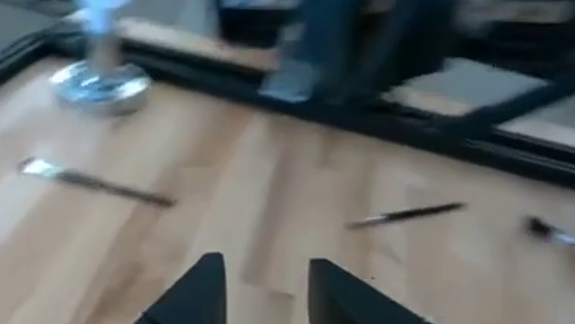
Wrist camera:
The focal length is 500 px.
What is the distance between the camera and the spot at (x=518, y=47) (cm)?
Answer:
27
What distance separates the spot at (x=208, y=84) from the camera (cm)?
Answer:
60
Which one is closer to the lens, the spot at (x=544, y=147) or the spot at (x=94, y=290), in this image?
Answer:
spot at (x=94, y=290)
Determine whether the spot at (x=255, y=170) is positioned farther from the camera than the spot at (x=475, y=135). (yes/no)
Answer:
no
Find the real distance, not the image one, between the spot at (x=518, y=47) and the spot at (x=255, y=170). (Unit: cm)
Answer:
28
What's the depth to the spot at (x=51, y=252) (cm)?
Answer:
35
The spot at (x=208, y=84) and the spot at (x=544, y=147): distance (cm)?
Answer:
41
